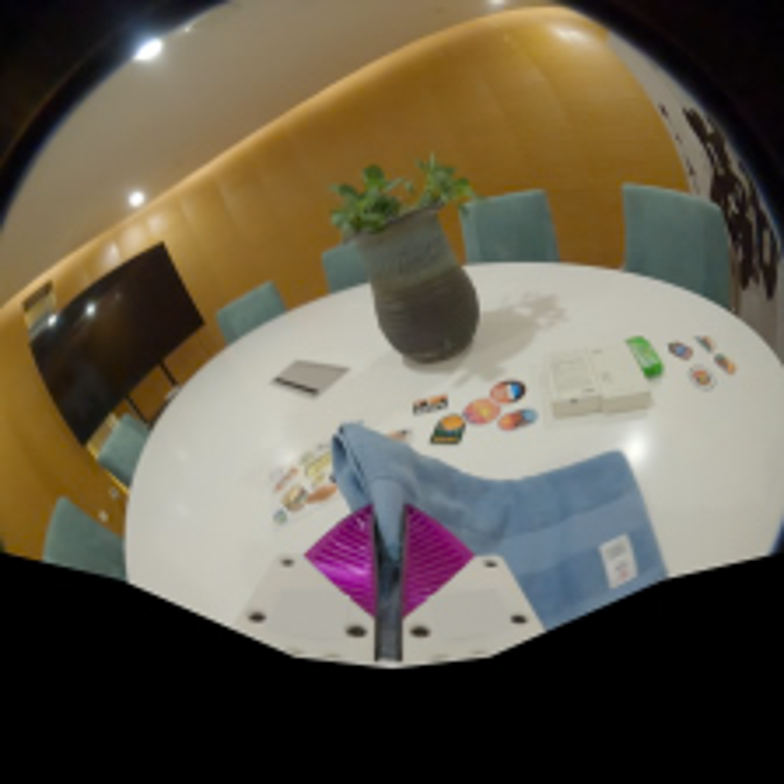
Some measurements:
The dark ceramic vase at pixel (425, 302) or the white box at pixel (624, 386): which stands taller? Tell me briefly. The dark ceramic vase is taller.
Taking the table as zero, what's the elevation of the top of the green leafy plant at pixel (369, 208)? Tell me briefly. Its top is 14.5 inches up.
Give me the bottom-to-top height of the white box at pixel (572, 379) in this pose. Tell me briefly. I'd say 1.2 inches.
